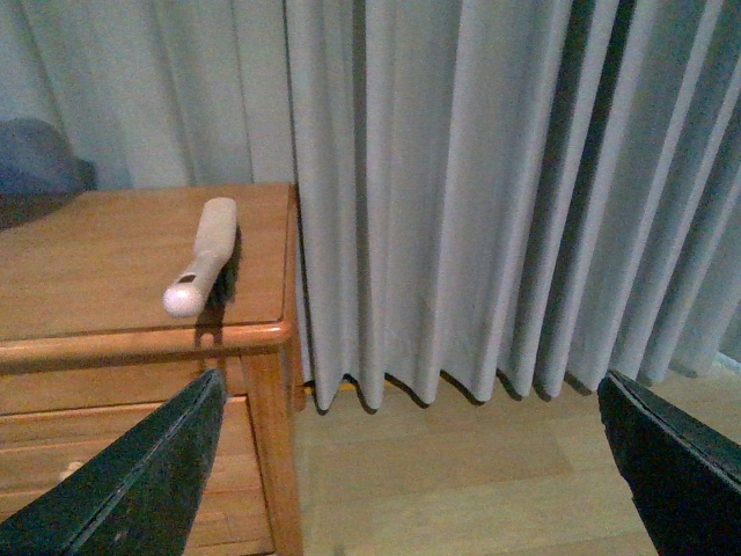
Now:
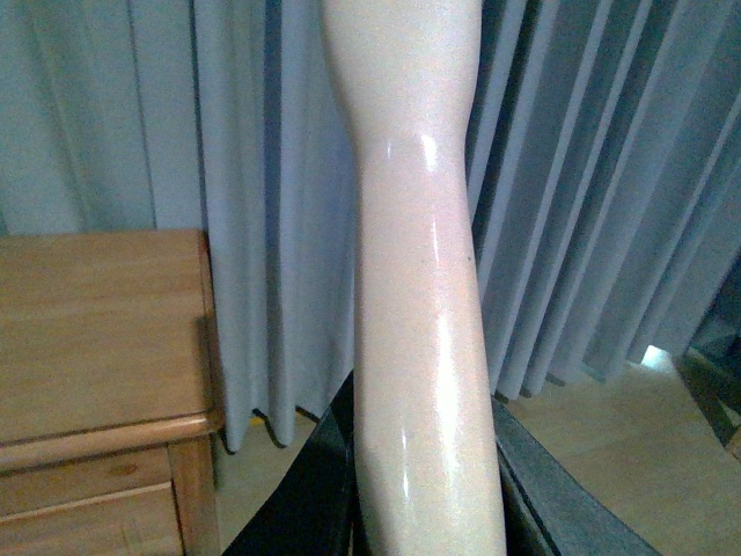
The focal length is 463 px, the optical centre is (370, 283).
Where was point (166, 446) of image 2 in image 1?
[239, 356]
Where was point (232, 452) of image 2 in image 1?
[322, 411]
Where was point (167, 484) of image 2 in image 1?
[242, 398]
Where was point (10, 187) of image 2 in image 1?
[131, 141]
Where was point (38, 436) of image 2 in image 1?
[129, 329]
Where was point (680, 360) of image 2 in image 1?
out of view
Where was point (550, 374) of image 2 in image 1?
[674, 362]
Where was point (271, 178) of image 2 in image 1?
[359, 129]
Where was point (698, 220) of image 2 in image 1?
out of view
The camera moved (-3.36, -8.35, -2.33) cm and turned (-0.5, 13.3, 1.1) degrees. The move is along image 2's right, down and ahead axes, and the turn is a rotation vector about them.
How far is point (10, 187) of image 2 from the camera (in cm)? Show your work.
Match in image 1: (131, 141)
Lens distortion: small
Without the rotation = (131, 141) rotated by (0.5, -13.3, -1.1) degrees = (-31, 118)
Disparity in y = 118 - 187 = -69 px
Pixels from centre = 118 - 283 = -165 px
Depth = (focal length * move down - pixels from centre * move ahead) / disparity = (463 * (-8.35) - (-165) * (-2.33)) / (-69) = (-3866.05 - 384.45) / (-69) = -4250.5 / (-69) = 61.6 cm
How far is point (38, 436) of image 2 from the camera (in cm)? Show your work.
Match in image 1: (129, 329)
Lens distortion: small
Without the rotation = (129, 329) rotated by (0.5, -13.3, -1.1) degrees = (-28, 339)
Disparity in y = 339 - 436 = -97 px
Pixels from centre = 339 - 283 = 56 px
Depth = (focal length * move down - pixels from centre * move ahead) / disparity = (463 * (-8.35) - 56 * (-2.33)) / (-97) = (-3866.05 - (-130.48)) / (-97) = -3735.57 / (-97) = 38.5 cm
